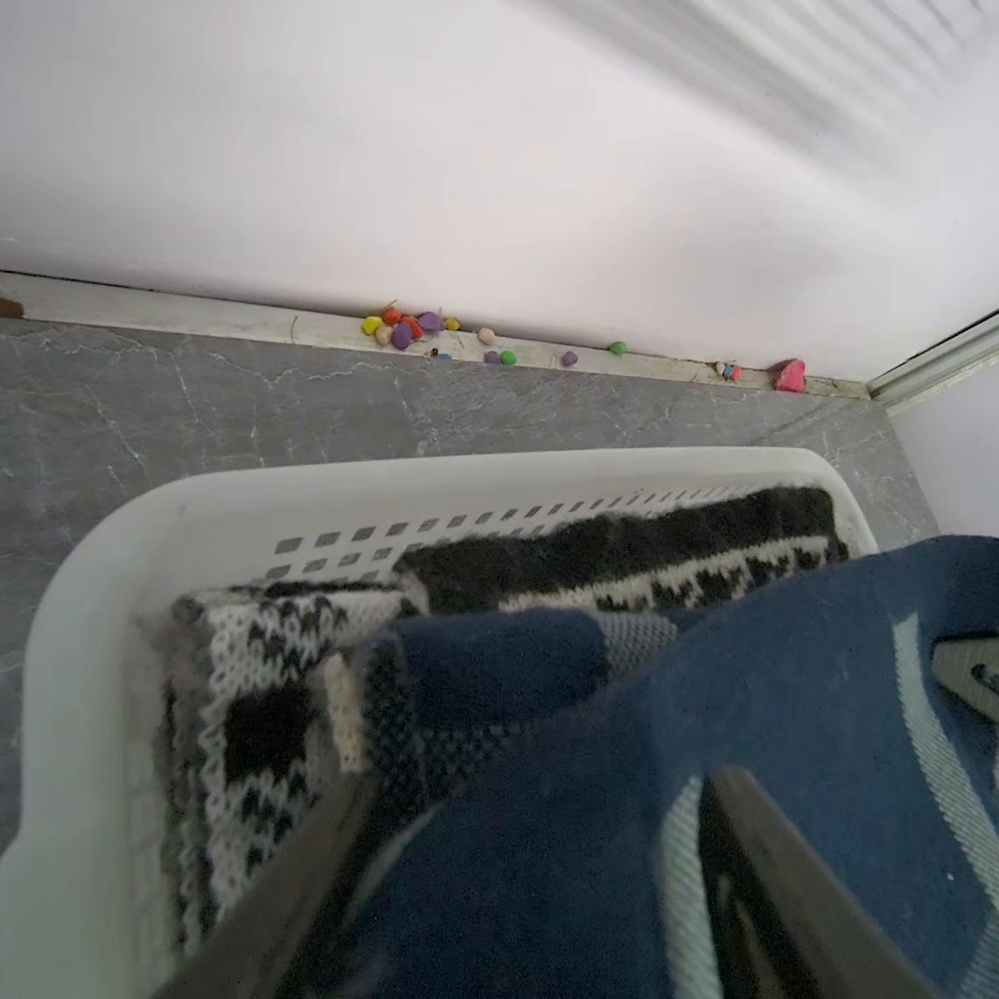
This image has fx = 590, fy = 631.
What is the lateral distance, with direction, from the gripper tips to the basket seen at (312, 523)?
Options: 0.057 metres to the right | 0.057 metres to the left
0.057 metres to the left
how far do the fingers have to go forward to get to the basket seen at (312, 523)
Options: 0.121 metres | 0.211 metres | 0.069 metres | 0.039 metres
0.069 metres
